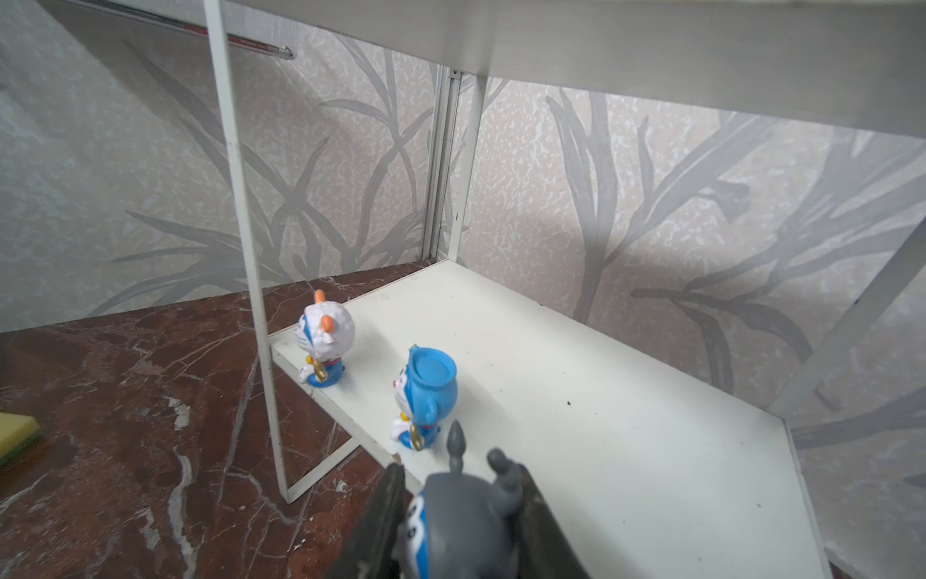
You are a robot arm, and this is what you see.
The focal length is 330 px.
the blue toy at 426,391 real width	3 centimetres
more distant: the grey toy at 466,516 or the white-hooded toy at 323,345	The white-hooded toy
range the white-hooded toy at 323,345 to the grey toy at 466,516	11 centimetres
